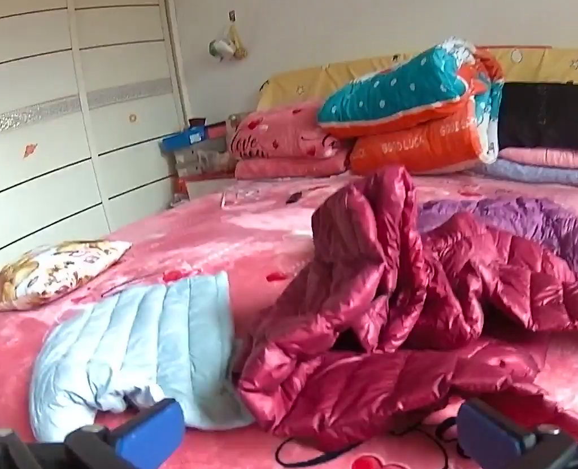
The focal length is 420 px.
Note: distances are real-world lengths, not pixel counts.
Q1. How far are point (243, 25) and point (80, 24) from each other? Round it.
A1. 105 centimeters

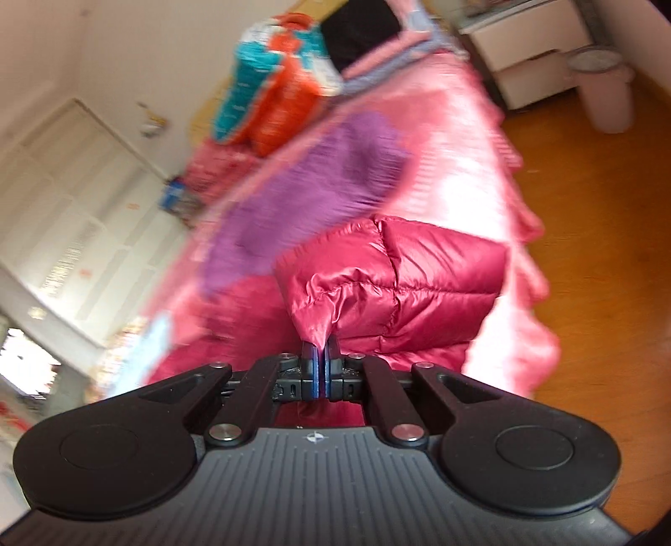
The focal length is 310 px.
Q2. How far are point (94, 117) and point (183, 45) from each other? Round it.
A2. 138 centimeters

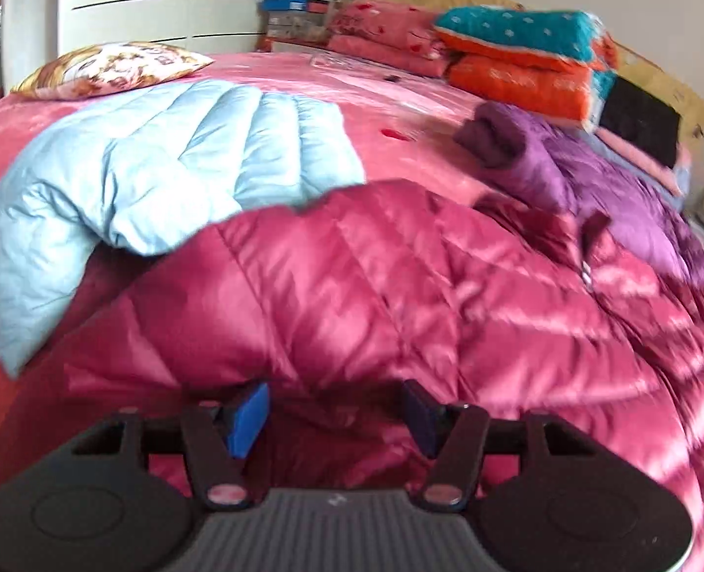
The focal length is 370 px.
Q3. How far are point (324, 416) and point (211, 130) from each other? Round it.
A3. 21 centimeters

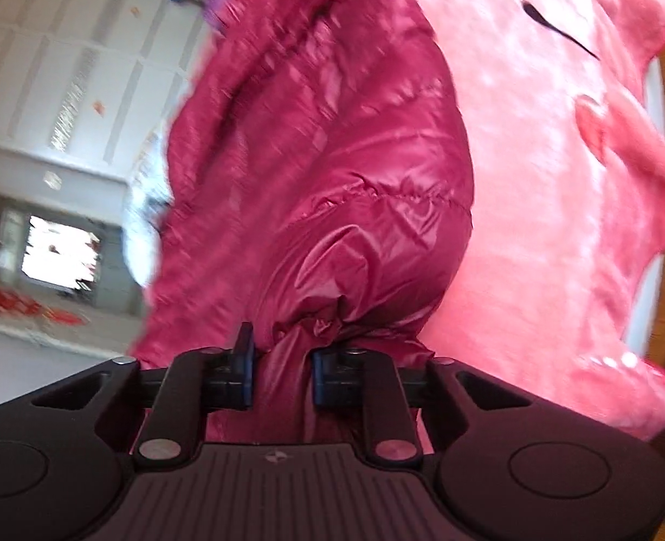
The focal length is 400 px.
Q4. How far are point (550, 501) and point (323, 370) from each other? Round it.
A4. 6 centimeters

